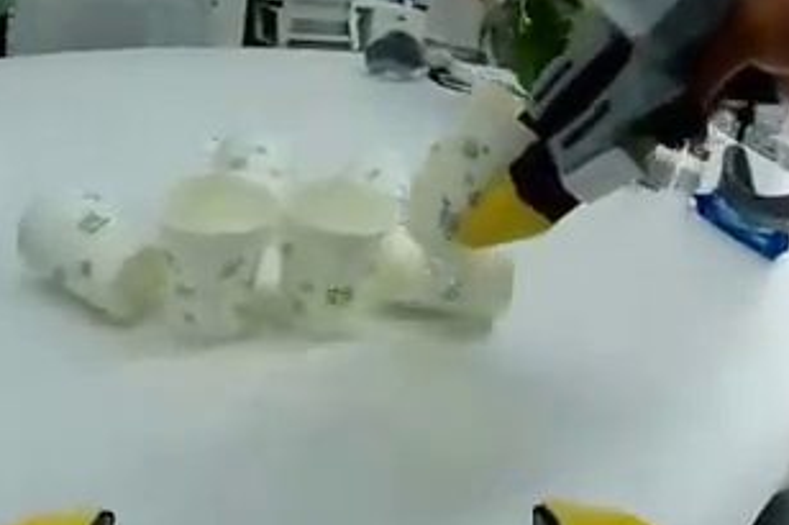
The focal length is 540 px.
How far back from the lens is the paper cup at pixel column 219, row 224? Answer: About 30.6 cm.
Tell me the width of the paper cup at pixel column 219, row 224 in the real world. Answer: I'd estimate 5.7 cm.
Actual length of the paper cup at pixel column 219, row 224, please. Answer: It measures roughly 10.3 cm.
